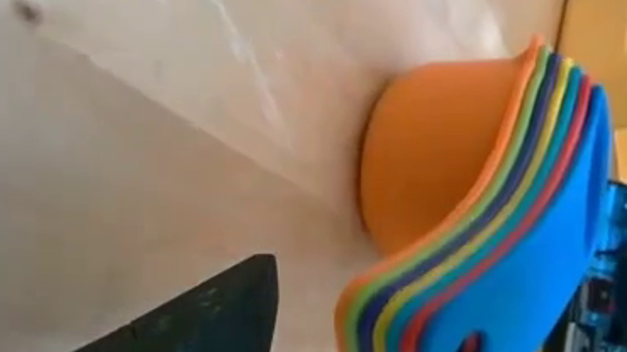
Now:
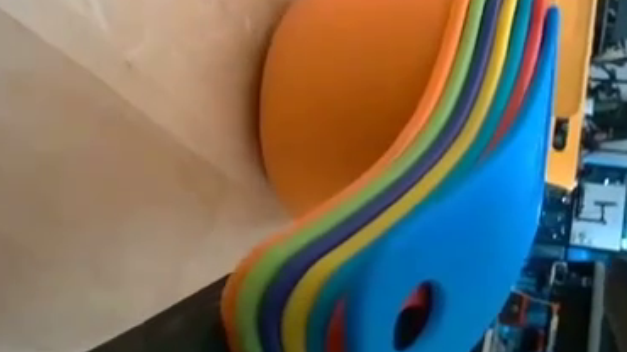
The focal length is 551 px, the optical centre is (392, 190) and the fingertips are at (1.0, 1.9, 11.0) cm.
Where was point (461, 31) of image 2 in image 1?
[516, 118]
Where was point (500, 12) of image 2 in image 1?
[550, 98]
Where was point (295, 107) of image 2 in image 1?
[387, 169]
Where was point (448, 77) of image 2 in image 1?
[502, 156]
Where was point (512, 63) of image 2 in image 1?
[556, 143]
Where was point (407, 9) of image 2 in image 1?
[476, 92]
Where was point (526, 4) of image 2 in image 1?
[573, 88]
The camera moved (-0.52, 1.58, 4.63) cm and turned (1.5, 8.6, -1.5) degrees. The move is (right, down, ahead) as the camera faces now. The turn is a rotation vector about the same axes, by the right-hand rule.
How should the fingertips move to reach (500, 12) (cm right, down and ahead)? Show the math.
Same point in image 1: (550, 98)
Lens distortion: small
With the camera's turn undone = (550, 98) rotated by (-1.5, -8.6, 1.5) degrees = (465, 118)
Shift in y = 118 − 12 = 106 px
Pixels from centre = 118 − 190 = -72 px
Depth = (focal length × move down − pixels from centre × move ahead) / shift = (551 × 1.58 − (-72) × 4.63) / 106 = (870.58 − (-333.36)) / 106 = 1203.94 / 106 = 11.4 cm
Right of the camera = (x − centre x) × depth / focal length = (500 − 392) × 11.4 / 551 = 2.2 cm
Down from the camera = (y − centre y) × depth / focal length = (12 − 190) × 11.4 / 551 = -3.7 cm
From the fingertips = (right, down, depth) − fingertips = (2.2, -3.7, 11.4) − (1.0, 1.9, 11.0) = (1.2, -5.6, 0.4) cm
Is that point where the fingertips would close? no
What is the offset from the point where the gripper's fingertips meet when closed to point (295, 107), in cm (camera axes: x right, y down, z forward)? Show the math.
Same point in image 1: (387, 169)
Lens distortion: small
With the camera's turn undone = (387, 169) rotated by (-1.5, -8.6, 1.5) degrees = (304, 182)
Shift in y = 182 − 107 = 75 px
Pixels from centre = 182 − 190 = -8 px
Depth = (focal length × move down − pixels from centre × move ahead) / shift = (551 × 1.58 − (-8) × 4.63) / 75 = (870.58 − (-37.04)) / 75 = 907.62 / 75 = 12.1 cm
Right of the camera = (x − centre x) × depth / focal length = (295 − 392) × 12.1 / 551 = -2.1 cm
Down from the camera = (y − centre y) × depth / focal length = (107 − 190) × 12.1 / 551 = -1.8 cm
From the fingertips = (right, down, depth) − fingertips = (-2.1, -1.8, 12.1) − (1.0, 1.9, 11.0) = (-3.1, -3.7, 1.1) cm
Is that point where the fingertips would close? no
